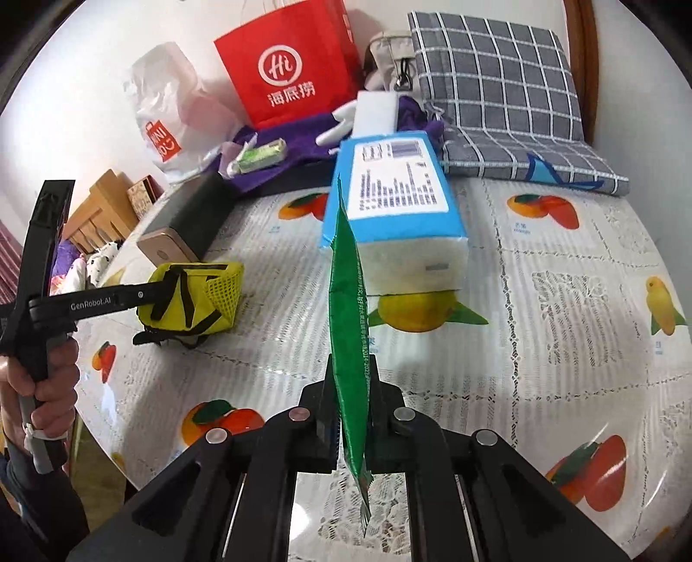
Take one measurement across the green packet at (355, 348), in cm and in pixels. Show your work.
True size ~ 1.2 cm
Endpoints: (331, 349), (369, 348)
Size in pixels = sqrt((369 - 331)**2 + (349 - 348)**2) = 38 px
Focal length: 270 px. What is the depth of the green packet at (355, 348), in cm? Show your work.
Depth = focal length * true size / size in pixels = 270 * 1.2 / 38 = 8.5 cm
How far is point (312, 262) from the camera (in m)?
0.232
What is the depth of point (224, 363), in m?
0.189
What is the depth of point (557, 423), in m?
0.110
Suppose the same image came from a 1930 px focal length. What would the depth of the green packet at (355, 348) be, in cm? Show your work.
Depth = focal length * true size / size in pixels = 1930 * 1.2 / 38 = 60.9 cm
